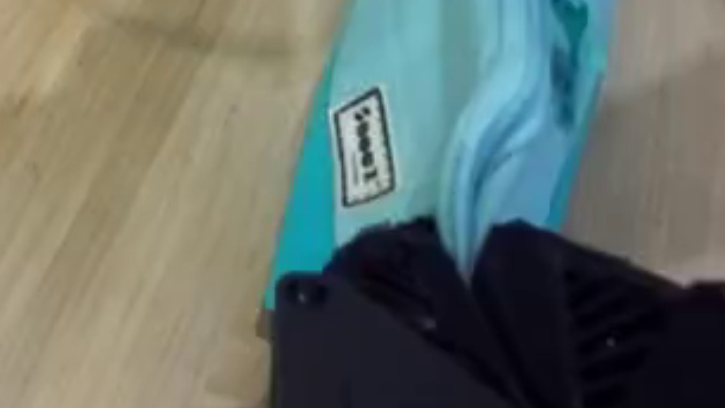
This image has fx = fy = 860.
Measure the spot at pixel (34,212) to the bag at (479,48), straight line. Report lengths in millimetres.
Roughly 151 millimeters
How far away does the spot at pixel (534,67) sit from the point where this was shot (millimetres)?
Roughly 207 millimeters
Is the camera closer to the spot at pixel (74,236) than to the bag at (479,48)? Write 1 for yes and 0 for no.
0
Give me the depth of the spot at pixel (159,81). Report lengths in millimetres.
Roughly 299 millimeters
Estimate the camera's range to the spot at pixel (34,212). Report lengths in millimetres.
Roughly 268 millimeters
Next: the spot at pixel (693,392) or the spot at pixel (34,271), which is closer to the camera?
The spot at pixel (693,392)
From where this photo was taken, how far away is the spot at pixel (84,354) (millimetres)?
Roughly 249 millimeters
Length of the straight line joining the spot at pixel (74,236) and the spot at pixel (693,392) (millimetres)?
Roughly 196 millimeters
